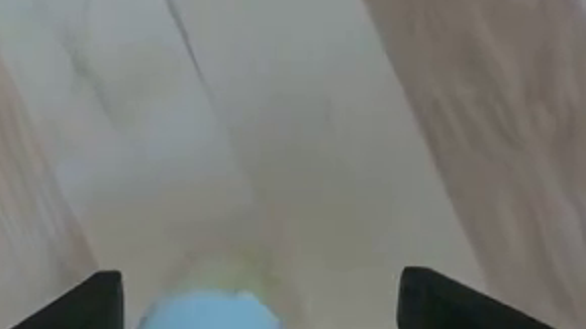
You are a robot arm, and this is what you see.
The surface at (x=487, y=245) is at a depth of 17 centimeters.
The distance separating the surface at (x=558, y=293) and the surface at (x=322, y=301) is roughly 6 centimeters.
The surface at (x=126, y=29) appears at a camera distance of 16 centimeters.
